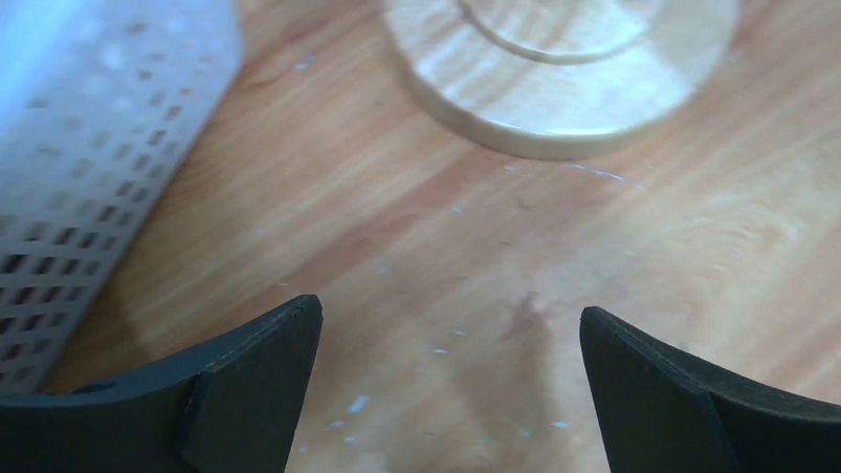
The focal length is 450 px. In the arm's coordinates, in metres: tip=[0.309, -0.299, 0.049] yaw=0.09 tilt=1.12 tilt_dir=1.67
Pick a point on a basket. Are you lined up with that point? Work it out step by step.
Basket: pixel (72, 203)
Going straight down, the gripper lands at: (452, 322)
Offset right in the picture ≈ -0.114 m
Offset up in the picture ≈ 0.028 m
Picture right, in the arm's axes = (cos(yaw), sin(yaw)) = (cos(0.09), sin(0.09)) = (0.996, 0.090)
Picture up, in the arm's axes = (-sin(yaw), cos(yaw)) = (-0.090, 0.996)
Move = offset right × picture right + offset up × picture up = -0.114 × (0.996, 0.090) + 0.028 × (-0.090, 0.996) = (-0.116, 0.018) m
Goal = tip + move = (0.309, -0.299) + (-0.116, 0.018) = (0.193, -0.281) m
Distance to move = √((-0.116)² + 0.018²) = 0.117 m
Lined up (within 0.02 m)? 0.117 ≥ 0.02, so no
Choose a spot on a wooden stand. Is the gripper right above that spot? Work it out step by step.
Wooden stand: pixel (550, 78)
Going straight down, the gripper lands at: (452, 322)
Offset right in the picture ≈ 0.039 m
Offset up in the picture ≈ 0.094 m
Picture right, in the arm's axes = (cos(yaw), sin(yaw)) = (cos(0.09), sin(0.09)) = (0.996, 0.090)
Picture up, in the arm's axes = (-sin(yaw), cos(yaw)) = (-0.090, 0.996)
Move = offset right × picture right + offset up × picture up = 0.039 × (0.996, 0.090) + 0.094 × (-0.090, 0.996) = (0.030, 0.097) m
Goal = tip + move = (0.309, -0.299) + (0.030, 0.097) = (0.339, -0.202) m
Distance to move = √(0.030² + 0.097²) = 0.102 m
Lined up (within 0.02 m)? 0.102 ≥ 0.02, so no
